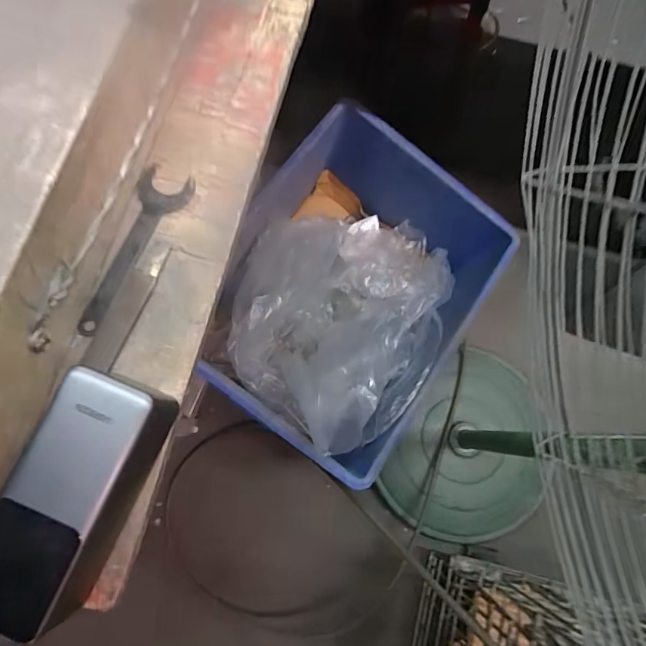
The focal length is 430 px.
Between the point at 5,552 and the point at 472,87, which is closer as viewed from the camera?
the point at 5,552

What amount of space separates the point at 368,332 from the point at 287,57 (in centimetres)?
50.3

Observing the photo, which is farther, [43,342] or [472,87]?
[472,87]

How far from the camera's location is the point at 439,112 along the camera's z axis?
1259mm

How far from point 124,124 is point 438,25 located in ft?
4.26

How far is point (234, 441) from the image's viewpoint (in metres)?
0.97

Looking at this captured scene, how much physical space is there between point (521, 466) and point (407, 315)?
453 mm

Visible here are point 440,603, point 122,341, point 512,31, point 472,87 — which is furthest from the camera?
point 512,31

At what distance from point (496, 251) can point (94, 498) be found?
2.578 feet

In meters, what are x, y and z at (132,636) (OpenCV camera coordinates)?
(-0.413, 0.680, 0.927)

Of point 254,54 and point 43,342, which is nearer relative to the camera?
point 43,342

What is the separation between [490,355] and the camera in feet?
3.26

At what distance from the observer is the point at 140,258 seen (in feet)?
0.97

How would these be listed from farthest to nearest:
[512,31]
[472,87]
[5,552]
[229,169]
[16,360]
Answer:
[512,31] > [472,87] > [229,169] > [16,360] > [5,552]

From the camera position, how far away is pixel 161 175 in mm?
316

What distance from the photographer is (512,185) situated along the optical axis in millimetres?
1159

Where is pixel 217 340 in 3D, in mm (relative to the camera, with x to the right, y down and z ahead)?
(-214, 36, 869)

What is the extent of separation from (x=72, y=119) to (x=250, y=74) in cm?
15.1

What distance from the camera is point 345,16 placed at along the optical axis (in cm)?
134.5

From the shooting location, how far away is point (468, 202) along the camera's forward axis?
78.4 cm

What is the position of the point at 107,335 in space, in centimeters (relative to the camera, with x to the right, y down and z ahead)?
(-14.4, 0.8, 28.6)

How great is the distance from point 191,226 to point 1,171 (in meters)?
0.11

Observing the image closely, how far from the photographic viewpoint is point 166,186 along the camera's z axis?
31.4cm
